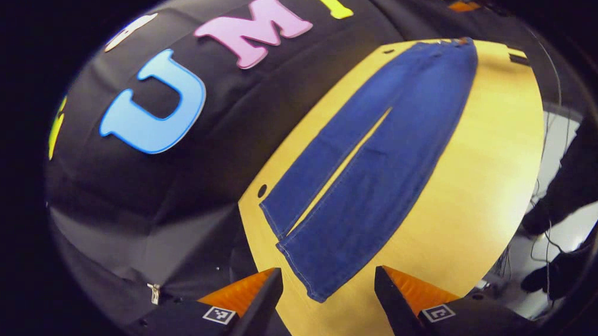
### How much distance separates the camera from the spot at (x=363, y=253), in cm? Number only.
23.5

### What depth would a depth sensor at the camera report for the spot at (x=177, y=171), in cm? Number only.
48.7

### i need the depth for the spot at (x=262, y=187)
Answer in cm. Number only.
57.2

